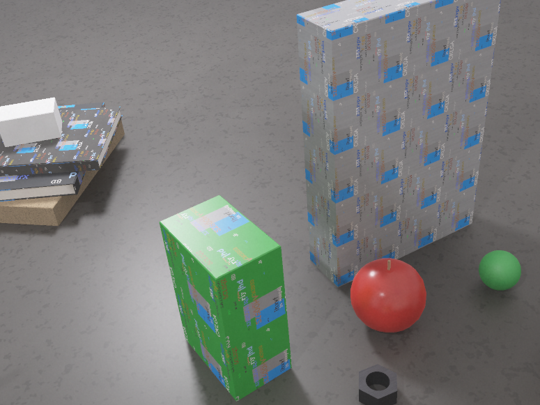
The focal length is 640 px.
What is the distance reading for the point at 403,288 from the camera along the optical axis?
57.8 centimetres

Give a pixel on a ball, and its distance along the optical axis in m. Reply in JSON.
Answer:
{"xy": [499, 270], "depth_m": 0.625}

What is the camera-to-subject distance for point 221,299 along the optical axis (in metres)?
0.493

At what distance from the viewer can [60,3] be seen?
1536mm

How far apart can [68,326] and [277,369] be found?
0.745 ft

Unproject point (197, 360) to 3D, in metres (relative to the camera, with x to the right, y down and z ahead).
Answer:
(-0.068, 0.149, 0.605)

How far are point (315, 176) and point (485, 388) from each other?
24.3 centimetres

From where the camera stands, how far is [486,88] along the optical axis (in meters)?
0.638

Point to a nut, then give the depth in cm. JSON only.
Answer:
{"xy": [375, 396], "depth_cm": 53.7}

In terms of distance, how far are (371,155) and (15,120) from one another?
48.7 centimetres

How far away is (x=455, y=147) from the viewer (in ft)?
2.154

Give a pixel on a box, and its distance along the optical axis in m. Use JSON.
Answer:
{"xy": [29, 122], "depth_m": 0.838}

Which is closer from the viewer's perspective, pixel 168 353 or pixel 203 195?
pixel 168 353

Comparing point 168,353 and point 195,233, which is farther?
point 168,353

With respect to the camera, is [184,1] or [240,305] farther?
[184,1]

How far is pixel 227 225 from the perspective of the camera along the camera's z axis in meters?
0.532

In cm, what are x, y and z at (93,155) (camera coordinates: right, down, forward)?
(-22.4, -6.0, 81.5)

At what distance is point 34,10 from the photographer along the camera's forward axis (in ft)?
4.950

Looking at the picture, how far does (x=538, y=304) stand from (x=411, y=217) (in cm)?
14.9

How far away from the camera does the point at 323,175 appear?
60.8cm
